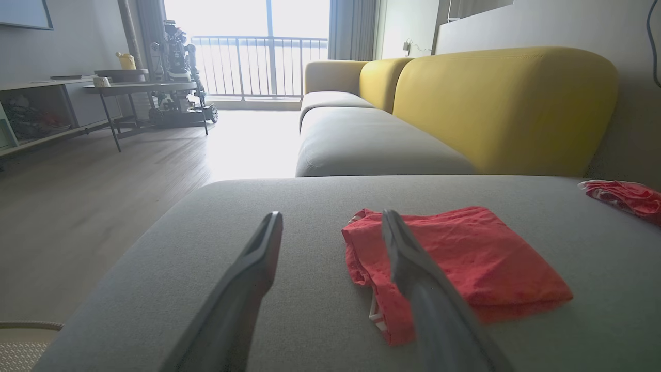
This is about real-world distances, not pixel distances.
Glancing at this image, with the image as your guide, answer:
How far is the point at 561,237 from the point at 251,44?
3960 mm

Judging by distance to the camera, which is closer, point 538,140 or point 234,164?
point 538,140

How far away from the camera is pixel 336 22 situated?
130.74 inches

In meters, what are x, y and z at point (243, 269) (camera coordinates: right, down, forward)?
(-0.024, 0.026, 0.070)

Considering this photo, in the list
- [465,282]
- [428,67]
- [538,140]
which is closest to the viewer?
[465,282]

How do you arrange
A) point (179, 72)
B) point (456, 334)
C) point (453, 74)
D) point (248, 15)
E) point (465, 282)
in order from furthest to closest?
point (248, 15) > point (179, 72) > point (453, 74) > point (465, 282) > point (456, 334)

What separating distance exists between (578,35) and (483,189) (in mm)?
790

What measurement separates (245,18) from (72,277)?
3622mm

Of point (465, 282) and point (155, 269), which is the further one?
point (155, 269)

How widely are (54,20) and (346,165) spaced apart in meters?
3.028

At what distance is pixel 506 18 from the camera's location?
1111 mm

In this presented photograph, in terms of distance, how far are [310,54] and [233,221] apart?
3.670m

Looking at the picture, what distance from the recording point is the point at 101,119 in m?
2.041

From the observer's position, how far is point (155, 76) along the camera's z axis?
2504 mm

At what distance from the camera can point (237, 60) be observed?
3534mm

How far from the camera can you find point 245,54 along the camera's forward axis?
138.71 inches

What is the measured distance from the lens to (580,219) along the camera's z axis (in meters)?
0.395

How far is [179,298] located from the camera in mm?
268

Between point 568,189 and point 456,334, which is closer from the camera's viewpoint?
point 456,334

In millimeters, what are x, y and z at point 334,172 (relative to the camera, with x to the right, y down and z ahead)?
(16, -15, 749)

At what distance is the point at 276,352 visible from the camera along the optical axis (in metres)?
0.221

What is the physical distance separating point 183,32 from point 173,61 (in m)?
0.545

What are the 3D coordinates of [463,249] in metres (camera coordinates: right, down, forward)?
(0.149, 0.079, 0.276)
